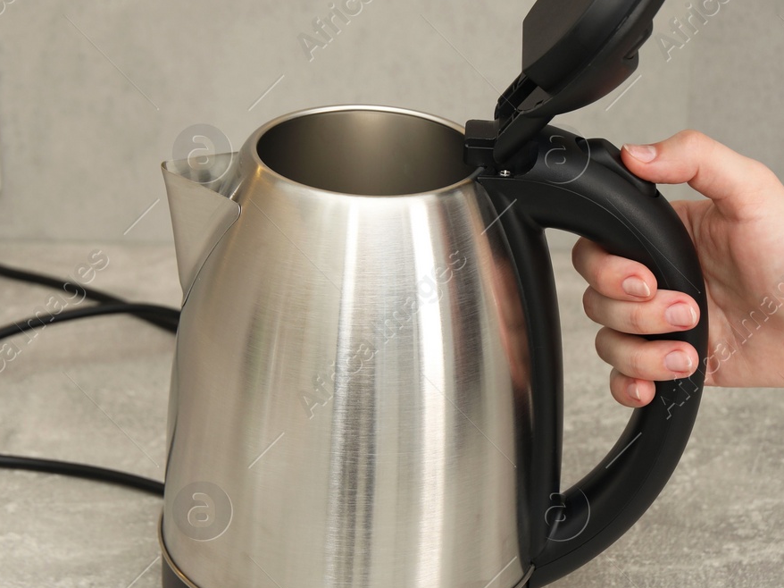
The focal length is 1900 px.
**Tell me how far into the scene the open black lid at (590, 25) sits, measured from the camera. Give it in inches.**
24.5 in.

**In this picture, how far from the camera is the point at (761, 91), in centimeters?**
111.3 cm.

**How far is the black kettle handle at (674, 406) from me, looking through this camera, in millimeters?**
688 mm.

